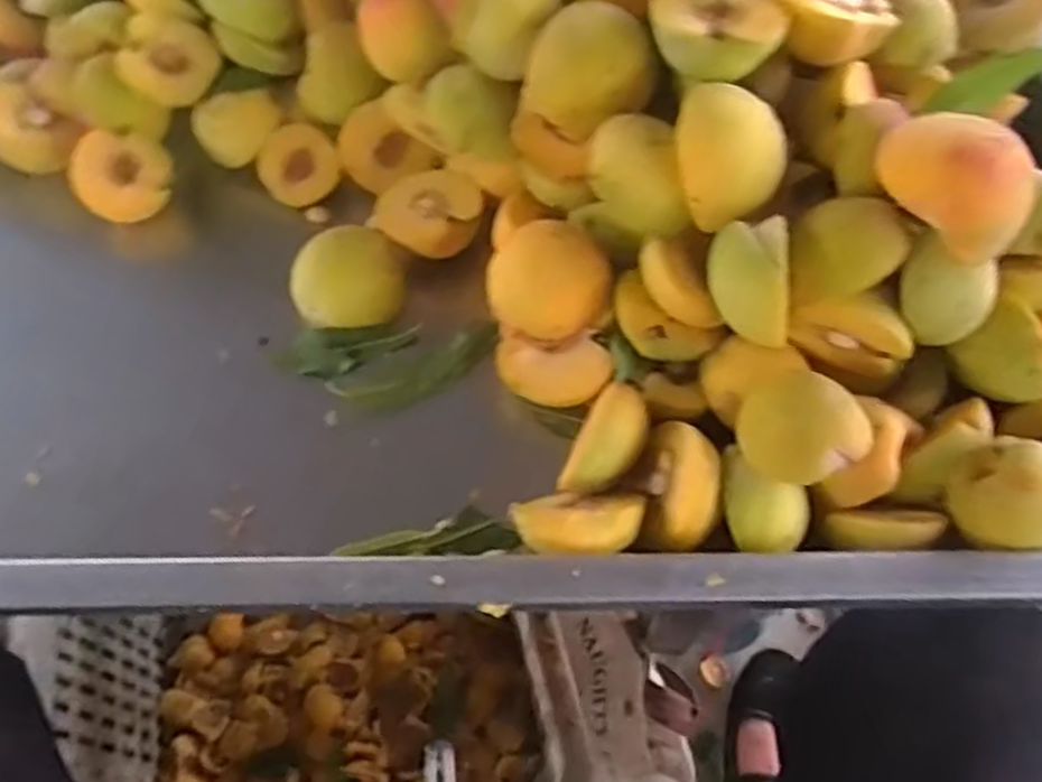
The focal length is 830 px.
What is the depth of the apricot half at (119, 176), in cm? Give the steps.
Edge pixels: (66, 174), (173, 174)
True span ≈ 6.9 cm
Apparent span = 173 - 66 = 107 px
Distance = focal length · true span / apparent span = 830 · 6.9 / 107 = 53.5 cm
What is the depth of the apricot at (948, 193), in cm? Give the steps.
Edge pixels: (875, 175), (1036, 175)
True span ≈ 7.1 cm
Apparent span = 1036 - 875 = 161 px
Distance = focal length · true span / apparent span = 830 · 7.1 / 161 = 36.6 cm
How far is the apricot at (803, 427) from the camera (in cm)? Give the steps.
Edge pixels: (735, 429), (872, 430)
True span ≈ 6.5 cm
Apparent span = √((872 - 735)² + (430 - 429)²) = 137 px
Distance = focal length · true span / apparent span = 830 · 6.5 / 137 = 39.4 cm
